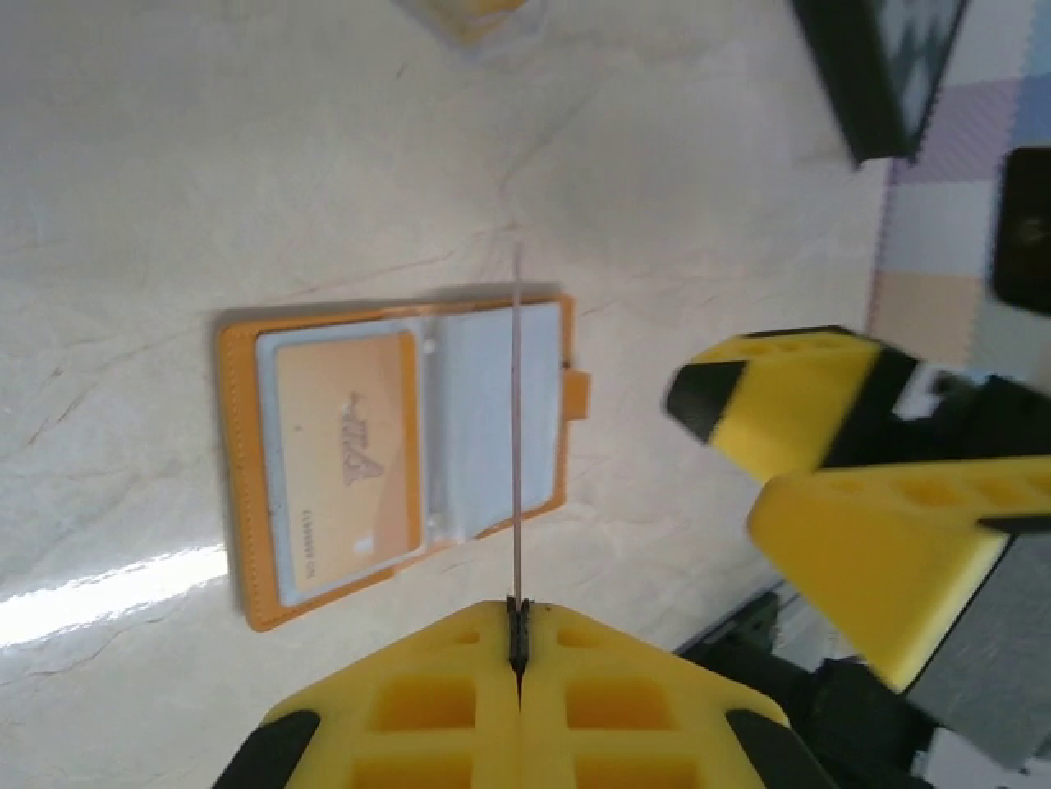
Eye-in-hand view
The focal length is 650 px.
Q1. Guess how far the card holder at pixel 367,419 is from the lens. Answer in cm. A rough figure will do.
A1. 23

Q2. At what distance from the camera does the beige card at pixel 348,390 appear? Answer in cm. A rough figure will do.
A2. 22

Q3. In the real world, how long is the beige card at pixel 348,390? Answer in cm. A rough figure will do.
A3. 9

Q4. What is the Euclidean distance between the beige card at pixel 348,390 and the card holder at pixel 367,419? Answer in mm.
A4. 13

